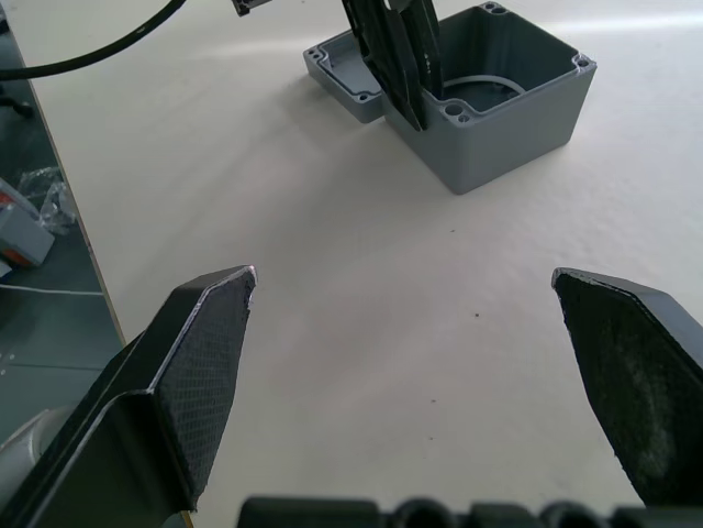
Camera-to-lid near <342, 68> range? 278 millimetres.
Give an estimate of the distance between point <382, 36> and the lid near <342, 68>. 102 millimetres.
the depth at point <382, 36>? 182 millimetres.
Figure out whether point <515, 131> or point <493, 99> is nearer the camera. Point <515, 131>.
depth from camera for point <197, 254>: 217 millimetres.
